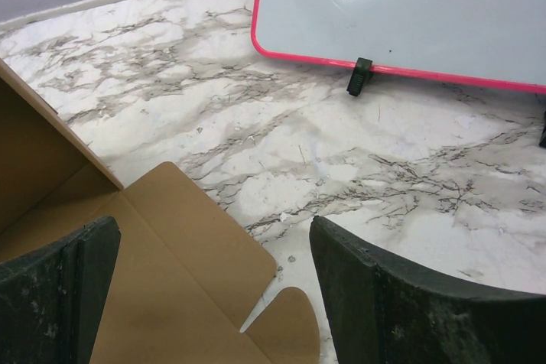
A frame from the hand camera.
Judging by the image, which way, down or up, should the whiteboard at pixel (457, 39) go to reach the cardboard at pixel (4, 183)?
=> down
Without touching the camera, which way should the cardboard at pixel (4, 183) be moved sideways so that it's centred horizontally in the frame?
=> right
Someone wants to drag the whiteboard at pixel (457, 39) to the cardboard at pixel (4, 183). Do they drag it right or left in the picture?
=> left
